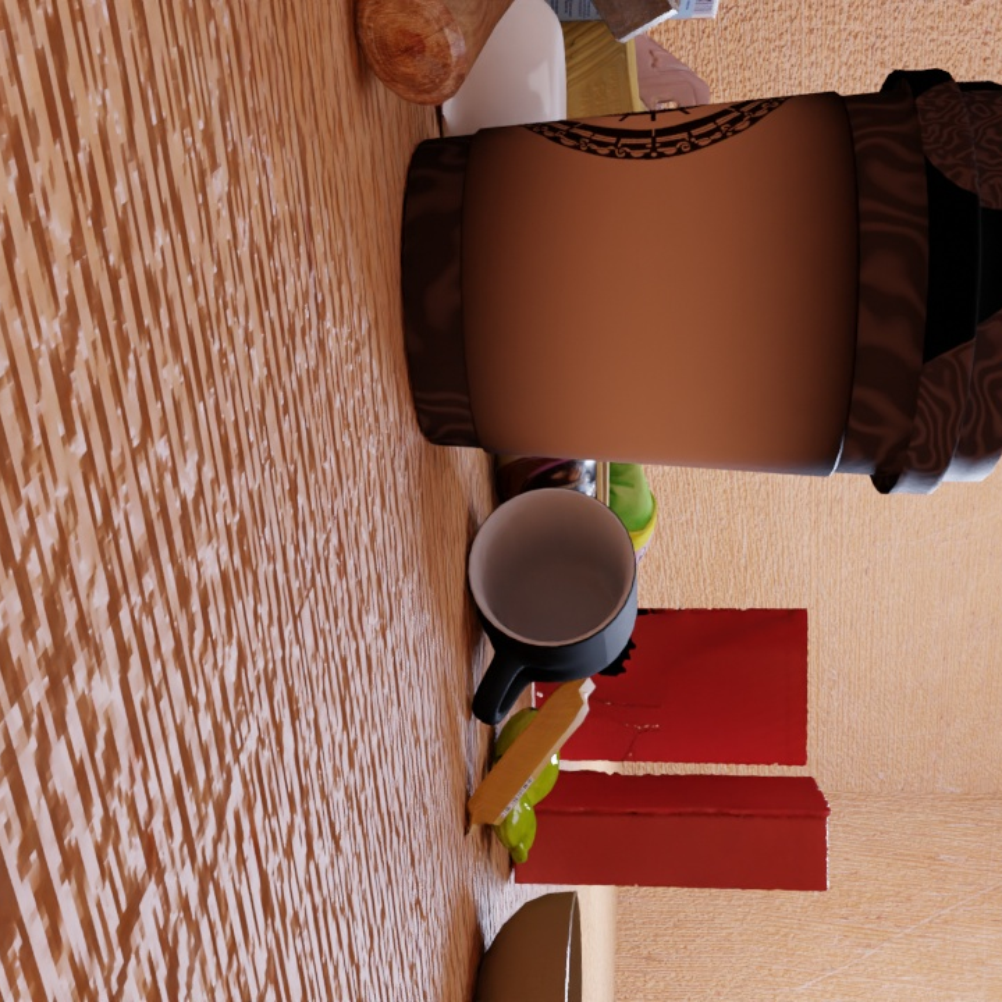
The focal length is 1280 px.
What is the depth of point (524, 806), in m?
0.725
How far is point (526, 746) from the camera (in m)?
0.643
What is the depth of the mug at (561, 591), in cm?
67.4
